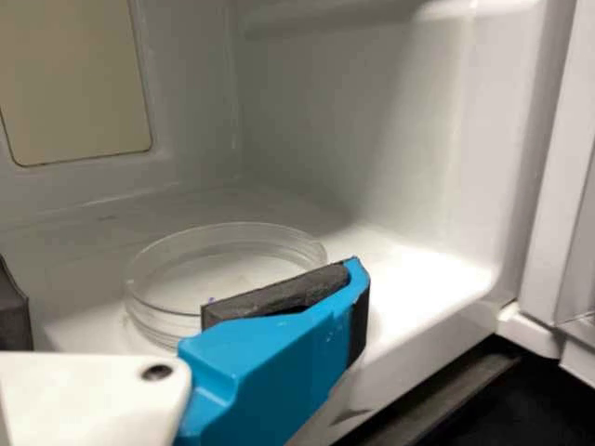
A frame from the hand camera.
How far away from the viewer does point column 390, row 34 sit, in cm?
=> 22.5 cm
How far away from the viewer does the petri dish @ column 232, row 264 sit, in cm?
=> 23.5 cm
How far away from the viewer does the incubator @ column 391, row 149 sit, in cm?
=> 24.2 cm
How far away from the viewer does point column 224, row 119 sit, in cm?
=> 37.7 cm
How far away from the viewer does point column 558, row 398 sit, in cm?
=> 22.6 cm
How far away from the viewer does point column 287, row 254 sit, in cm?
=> 24.1 cm
